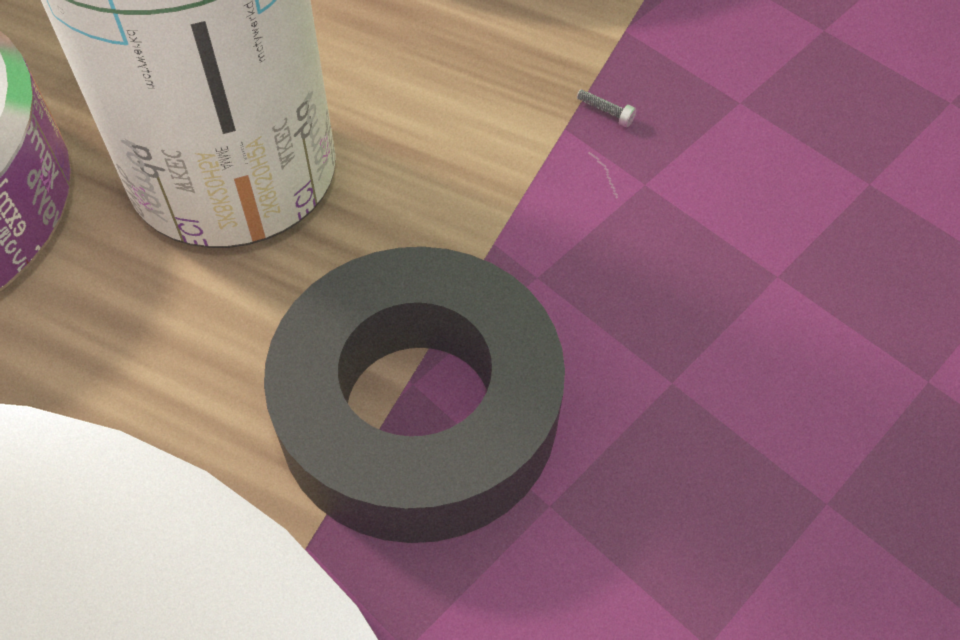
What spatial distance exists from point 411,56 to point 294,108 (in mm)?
74

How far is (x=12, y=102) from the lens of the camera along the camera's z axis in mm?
222

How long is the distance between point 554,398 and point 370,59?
12.9cm

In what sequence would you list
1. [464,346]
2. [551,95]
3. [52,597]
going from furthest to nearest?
[551,95]
[464,346]
[52,597]

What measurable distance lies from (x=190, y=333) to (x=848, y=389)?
0.153m

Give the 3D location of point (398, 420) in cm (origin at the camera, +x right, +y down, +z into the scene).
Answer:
(-1.8, 2.2, 21.8)

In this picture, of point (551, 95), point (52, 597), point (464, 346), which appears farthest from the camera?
point (551, 95)

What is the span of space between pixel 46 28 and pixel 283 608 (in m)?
0.194

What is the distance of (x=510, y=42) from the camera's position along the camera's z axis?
28.5cm

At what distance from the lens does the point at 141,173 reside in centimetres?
22.0

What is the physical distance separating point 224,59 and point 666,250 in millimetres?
115

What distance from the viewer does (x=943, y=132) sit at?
0.268 m

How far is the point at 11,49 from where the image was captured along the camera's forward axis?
0.234 meters

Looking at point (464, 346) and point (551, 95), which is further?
point (551, 95)

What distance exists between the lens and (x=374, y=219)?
24.9 centimetres

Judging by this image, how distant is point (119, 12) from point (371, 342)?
8.4 centimetres

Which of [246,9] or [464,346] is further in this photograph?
[464,346]

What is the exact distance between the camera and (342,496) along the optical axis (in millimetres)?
190

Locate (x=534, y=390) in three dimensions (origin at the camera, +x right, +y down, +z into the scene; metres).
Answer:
(0.011, 0.014, 0.201)

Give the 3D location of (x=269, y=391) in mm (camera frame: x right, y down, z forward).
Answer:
(-43, 15, 200)

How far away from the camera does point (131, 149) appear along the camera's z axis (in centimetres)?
21.3

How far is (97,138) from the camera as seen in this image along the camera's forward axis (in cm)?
26.2

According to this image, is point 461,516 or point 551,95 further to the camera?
point 551,95
